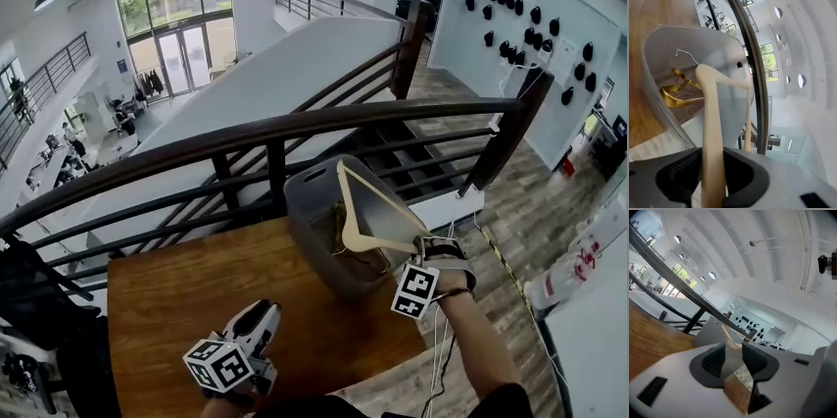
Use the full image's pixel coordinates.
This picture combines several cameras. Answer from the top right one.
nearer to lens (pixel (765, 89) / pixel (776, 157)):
pixel (765, 89)
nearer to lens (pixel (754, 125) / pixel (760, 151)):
pixel (760, 151)
